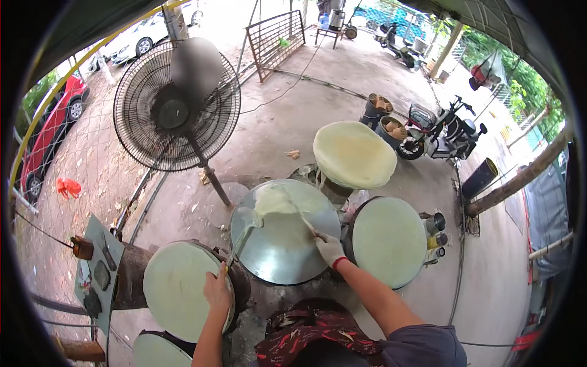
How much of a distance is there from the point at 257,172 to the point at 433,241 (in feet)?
4.921

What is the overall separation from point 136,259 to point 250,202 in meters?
0.624

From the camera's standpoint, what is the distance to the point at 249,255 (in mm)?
601

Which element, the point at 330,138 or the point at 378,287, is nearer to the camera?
the point at 378,287

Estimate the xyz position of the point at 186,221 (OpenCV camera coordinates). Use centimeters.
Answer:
(-91.4, 29.4, 137.7)

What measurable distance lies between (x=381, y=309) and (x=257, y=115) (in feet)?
7.019

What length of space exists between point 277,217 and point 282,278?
215 millimetres

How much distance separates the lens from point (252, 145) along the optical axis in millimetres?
1817

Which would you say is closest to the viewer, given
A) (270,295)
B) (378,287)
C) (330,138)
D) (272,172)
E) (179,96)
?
(378,287)

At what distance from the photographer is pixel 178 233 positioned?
1317 mm

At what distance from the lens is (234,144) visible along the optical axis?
181.9 centimetres

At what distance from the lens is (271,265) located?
0.590 m

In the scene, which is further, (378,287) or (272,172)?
(272,172)

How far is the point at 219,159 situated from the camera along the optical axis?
1.723 m

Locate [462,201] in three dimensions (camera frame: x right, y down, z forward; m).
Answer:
(2.424, 0.216, 1.898)

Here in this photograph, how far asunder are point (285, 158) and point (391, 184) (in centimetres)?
116.3

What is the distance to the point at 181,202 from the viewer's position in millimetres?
1444

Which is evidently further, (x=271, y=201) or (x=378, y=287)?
(x=271, y=201)

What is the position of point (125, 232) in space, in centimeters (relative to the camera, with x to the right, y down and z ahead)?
(-170.6, 46.3, 125.7)

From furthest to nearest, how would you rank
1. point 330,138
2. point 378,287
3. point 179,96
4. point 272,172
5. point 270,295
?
point 272,172 → point 270,295 → point 330,138 → point 179,96 → point 378,287

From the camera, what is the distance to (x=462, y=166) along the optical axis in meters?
2.196

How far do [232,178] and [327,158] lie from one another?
111.3cm

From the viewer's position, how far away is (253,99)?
2.230 meters
